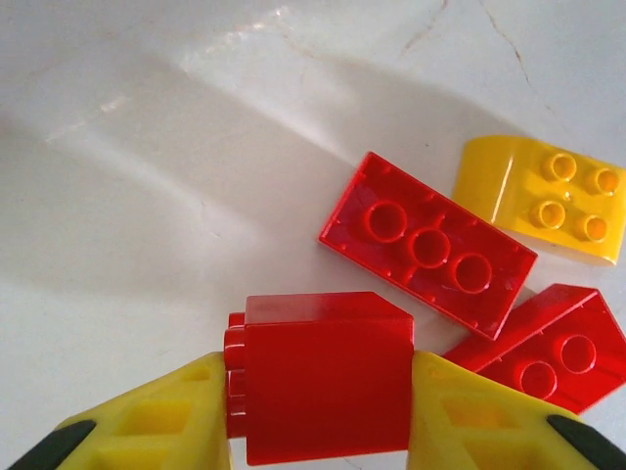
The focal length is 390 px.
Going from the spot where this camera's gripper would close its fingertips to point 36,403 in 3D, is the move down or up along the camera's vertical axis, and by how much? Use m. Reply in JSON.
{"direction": "down", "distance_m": 0.022}

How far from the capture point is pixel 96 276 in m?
0.130

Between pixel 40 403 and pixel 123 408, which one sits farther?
pixel 40 403

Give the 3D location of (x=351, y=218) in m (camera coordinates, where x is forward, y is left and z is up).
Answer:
(0.119, -0.012, 0.005)

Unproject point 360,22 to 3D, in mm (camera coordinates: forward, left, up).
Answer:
(142, -17, 79)

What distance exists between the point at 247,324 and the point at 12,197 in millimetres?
104

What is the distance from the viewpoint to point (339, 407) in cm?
8.3

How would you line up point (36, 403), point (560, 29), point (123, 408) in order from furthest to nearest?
point (560, 29)
point (36, 403)
point (123, 408)

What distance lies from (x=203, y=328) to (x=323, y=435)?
6.5cm

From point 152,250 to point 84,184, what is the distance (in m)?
0.032

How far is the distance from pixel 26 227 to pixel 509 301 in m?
0.160

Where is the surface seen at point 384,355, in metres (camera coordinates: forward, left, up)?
(0.084, -0.016, -0.026)

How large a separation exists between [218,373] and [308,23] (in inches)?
4.84

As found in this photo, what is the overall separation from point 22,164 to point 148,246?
5.0cm

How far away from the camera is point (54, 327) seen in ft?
0.421

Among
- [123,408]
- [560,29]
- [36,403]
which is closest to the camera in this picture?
[123,408]

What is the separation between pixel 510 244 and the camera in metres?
0.121

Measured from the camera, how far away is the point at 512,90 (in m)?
0.146

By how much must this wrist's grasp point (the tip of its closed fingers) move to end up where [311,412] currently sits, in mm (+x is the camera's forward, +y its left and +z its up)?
(-11, 2, -3)

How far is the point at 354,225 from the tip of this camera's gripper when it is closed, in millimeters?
47

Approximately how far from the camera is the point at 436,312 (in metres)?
0.141

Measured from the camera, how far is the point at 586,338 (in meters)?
0.123

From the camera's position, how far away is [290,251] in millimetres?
137

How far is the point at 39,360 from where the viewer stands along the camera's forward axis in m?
0.128

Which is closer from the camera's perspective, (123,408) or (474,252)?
(123,408)

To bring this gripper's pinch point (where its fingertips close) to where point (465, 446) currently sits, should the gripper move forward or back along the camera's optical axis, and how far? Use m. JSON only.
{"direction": "back", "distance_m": 0.037}
